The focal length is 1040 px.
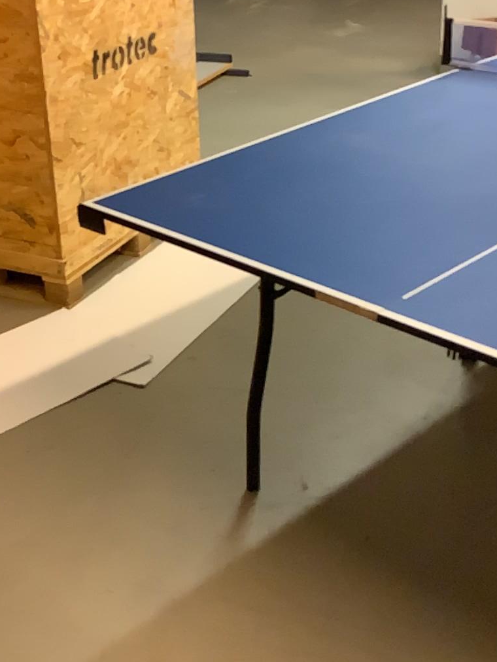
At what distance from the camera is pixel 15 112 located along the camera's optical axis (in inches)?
121

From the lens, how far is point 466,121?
8.08 ft

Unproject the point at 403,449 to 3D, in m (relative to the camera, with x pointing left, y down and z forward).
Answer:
(-0.37, 0.28, 2.60)

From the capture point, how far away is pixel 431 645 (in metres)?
2.04

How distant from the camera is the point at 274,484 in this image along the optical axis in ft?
8.13

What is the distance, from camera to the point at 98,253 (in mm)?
3482

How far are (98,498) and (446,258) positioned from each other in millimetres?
1094

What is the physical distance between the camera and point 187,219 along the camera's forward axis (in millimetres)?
1993

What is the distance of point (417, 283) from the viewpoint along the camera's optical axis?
1.69m

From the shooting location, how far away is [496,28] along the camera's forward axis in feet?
9.58

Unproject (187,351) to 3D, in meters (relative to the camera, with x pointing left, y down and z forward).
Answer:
(0.18, 0.06, 3.06)

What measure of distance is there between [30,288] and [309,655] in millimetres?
1816

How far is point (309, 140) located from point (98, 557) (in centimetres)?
103

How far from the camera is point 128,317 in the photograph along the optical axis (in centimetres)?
321

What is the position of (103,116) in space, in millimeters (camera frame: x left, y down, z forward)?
(476, -704, 3341)
